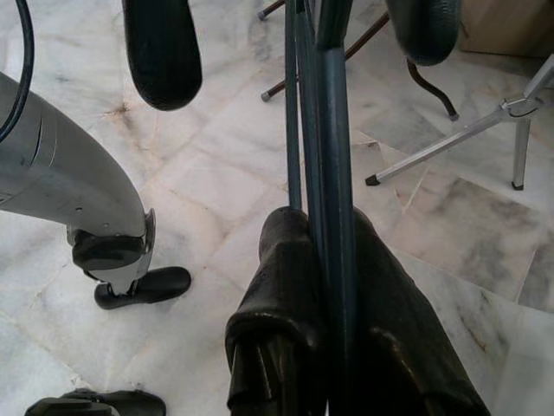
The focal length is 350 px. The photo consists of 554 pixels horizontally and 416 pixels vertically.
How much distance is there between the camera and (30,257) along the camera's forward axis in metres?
0.720

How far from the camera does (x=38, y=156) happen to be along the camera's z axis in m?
0.253

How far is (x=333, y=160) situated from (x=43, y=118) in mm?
272

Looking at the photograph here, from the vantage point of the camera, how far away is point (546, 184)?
1.014 metres

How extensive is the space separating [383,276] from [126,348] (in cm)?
72.2

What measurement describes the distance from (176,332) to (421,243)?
61.9cm

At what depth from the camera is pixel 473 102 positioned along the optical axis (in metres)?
1.135

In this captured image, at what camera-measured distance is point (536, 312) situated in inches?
33.03

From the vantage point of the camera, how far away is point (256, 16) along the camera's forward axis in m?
1.227

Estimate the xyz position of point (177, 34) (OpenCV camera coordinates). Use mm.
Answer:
(-23, -39, 80)

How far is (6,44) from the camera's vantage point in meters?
1.041

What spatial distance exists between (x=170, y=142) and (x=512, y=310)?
949 mm

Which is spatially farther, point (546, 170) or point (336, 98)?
point (546, 170)

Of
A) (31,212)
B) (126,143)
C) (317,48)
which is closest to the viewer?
(317,48)

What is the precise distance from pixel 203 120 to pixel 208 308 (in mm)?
516

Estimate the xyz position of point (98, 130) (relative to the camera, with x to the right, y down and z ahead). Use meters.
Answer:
(-0.470, -0.196, 0.908)

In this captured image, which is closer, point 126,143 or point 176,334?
point 176,334

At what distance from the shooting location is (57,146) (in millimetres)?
267

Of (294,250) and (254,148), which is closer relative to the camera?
(294,250)

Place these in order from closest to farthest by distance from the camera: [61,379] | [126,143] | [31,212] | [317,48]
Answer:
1. [317,48]
2. [31,212]
3. [61,379]
4. [126,143]

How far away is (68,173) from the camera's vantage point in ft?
0.922

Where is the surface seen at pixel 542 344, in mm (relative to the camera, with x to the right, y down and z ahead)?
(616, 323, 807)

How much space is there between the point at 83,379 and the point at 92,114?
65.2cm
